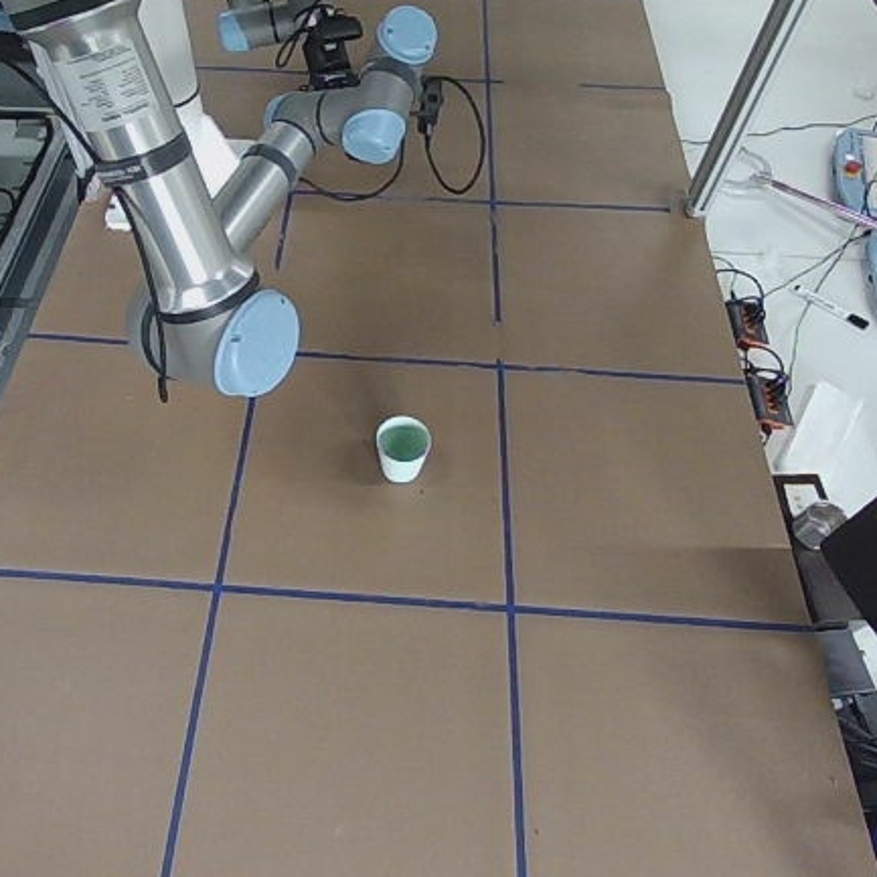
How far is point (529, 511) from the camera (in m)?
1.09
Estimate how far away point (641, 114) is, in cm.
163.0
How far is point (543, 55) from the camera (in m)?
1.77
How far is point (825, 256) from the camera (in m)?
1.53
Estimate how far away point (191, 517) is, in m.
1.08
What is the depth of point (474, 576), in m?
1.03
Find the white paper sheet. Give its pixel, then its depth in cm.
(821, 440), 126.2 cm
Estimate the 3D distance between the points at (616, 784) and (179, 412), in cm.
78.7
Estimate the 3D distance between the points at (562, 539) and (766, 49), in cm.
82.0
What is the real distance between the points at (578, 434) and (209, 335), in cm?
64.5
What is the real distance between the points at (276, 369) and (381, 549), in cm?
36.5
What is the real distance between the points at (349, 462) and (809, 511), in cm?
67.7
